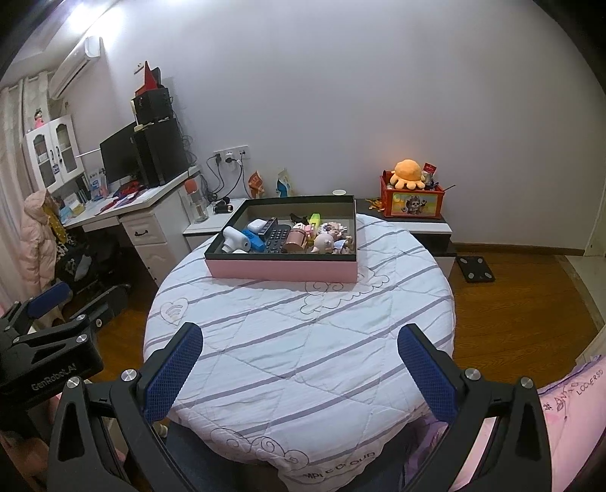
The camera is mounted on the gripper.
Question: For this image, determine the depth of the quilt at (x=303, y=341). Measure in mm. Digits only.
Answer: 313

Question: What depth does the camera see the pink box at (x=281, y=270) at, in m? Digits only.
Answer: 0.404

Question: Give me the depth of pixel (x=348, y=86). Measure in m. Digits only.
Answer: 0.960

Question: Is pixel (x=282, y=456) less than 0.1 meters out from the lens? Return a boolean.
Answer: false

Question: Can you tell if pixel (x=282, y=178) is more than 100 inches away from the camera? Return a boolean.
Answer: false

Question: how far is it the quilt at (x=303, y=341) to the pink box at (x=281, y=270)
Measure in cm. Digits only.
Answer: 13.7

